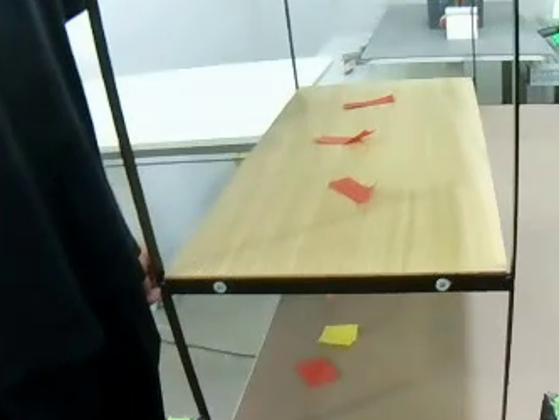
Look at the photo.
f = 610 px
From where the picture was taken, point [46, 182] is about 578 mm away.
Looking at point [47, 103] and point [380, 51], what sits nearer the lens is point [47, 103].
Point [49, 239] sits 569 mm from the camera.
The estimated depth of point [318, 91] from the camera is 657 mm.
